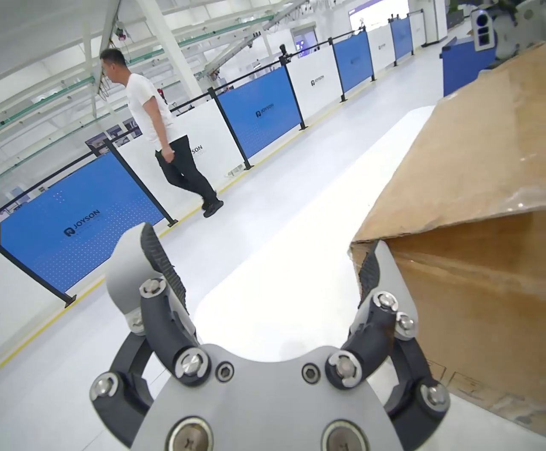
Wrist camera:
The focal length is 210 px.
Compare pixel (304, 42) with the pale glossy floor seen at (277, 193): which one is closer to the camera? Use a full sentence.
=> For pixel (304, 42) versus the pale glossy floor seen at (277, 193), closer to the camera is the pale glossy floor seen at (277, 193).
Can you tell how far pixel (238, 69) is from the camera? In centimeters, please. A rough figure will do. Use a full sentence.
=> Along the camera's viewing axis, pixel (238, 69) is 635 cm out.
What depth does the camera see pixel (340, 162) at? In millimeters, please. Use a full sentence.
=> Along the camera's viewing axis, pixel (340, 162) is 2089 mm out.
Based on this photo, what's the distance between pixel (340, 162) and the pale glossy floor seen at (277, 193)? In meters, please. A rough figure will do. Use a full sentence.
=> The pale glossy floor seen at (277, 193) lies at a distance from pixel (340, 162) of about 0.72 m.
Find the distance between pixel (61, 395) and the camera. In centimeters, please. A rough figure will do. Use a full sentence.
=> The range from the camera to pixel (61, 395) is 118 cm.
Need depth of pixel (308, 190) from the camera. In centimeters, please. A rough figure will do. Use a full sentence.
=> Seen from the camera, pixel (308, 190) lies at a depth of 193 cm.
